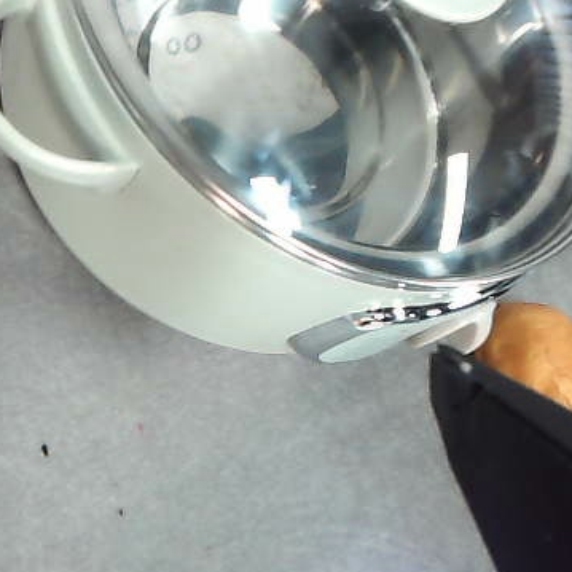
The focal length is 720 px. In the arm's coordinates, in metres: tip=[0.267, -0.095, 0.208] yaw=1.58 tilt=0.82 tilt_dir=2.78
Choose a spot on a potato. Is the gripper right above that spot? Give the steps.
Potato: pixel (560, 360)
Going straight down, the gripper lands at: (40, 461)
Gap right in the image ~ 0.238 m
Gap up in the image ~ 0.047 m
Image right, in the arm's axes = (cos(yaw), sin(yaw)) = (cos(1.58), sin(1.58)) = (-0.009, 1.000)
Image up, in the arm's axes = (-sin(yaw), cos(yaw)) = (-1.000, -0.009)
Move = gap right * image right + gap up * image up = 0.238 * (-0.009, 1.000) + 0.047 * (-1.000, -0.009) = (-0.049, 0.238) m
Goal = tip + move = (0.267, -0.095) + (-0.049, 0.238) = (0.218, 0.143) m
Length of the move = sqrt((-0.049)**2 + 0.238**2) = 0.243 m
Lined up (within 0.02 m)? 0.243 >= 0.02, so no
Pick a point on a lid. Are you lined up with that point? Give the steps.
Lid: pixel (322, 83)
Going straight down, the gripper lands at: (40, 461)
Gap right in the image ~ 0.137 m
Gap up in the image ~ 0.203 m
Image right, in the arm's axes = (cos(yaw), sin(yaw)) = (cos(1.58), sin(1.58)) = (-0.009, 1.000)
Image up, in the arm's axes = (-sin(yaw), cos(yaw)) = (-1.000, -0.009)
Move = gap right * image right + gap up * image up = 0.137 * (-0.009, 1.000) + 0.203 * (-1.000, -0.009) = (-0.204, 0.135) m
Goal = tip + move = (0.267, -0.095) + (-0.204, 0.135) = (0.063, 0.040) m
Length of the move = sqrt((-0.204)**2 + 0.135**2) = 0.245 m
Lined up (within 0.02 m)? 0.245 >= 0.02, so no
